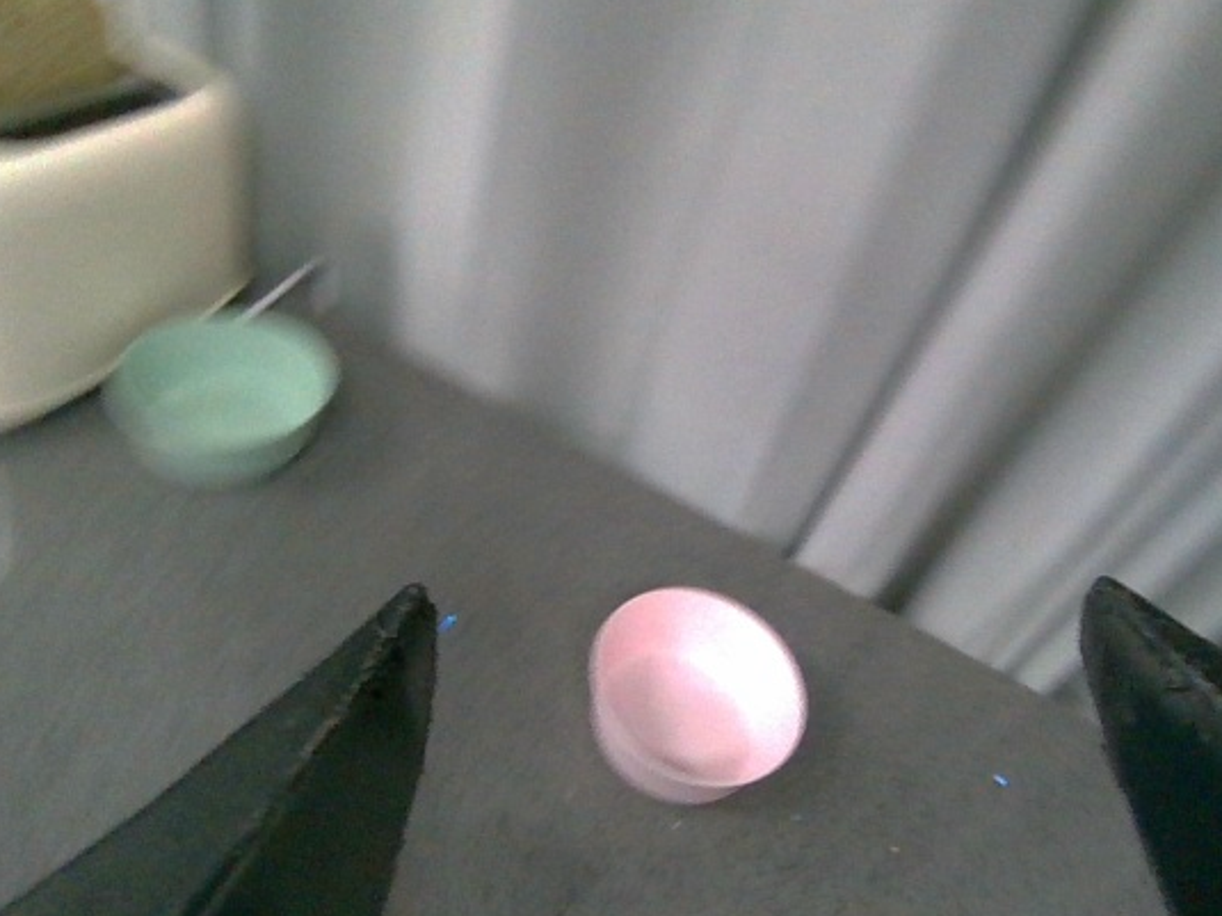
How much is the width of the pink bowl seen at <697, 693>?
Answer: around 11.8 cm
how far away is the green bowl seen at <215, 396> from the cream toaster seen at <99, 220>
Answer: around 12.2 cm
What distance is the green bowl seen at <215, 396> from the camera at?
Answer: around 56.6 cm
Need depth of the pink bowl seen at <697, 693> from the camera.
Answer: around 52.5 cm
